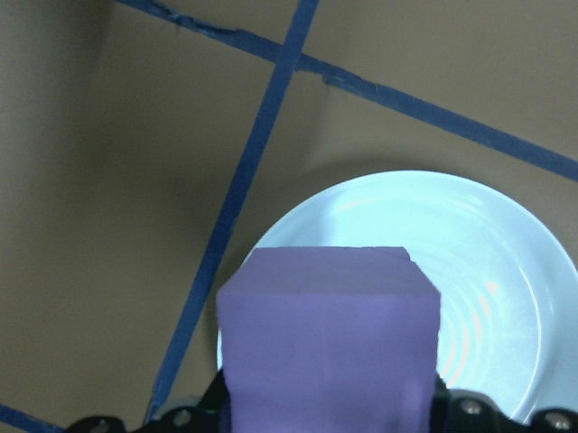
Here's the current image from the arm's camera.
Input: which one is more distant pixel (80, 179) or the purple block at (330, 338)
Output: Pixel (80, 179) sits farther back.
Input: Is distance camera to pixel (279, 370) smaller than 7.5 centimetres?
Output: no
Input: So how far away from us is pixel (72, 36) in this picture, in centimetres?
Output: It's 22.5 centimetres away.
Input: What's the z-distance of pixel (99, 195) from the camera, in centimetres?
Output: Estimated at 23.3 centimetres.
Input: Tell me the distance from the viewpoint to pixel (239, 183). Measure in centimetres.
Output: Roughly 23.6 centimetres.
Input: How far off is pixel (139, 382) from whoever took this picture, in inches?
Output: I'd say 9.5 inches.
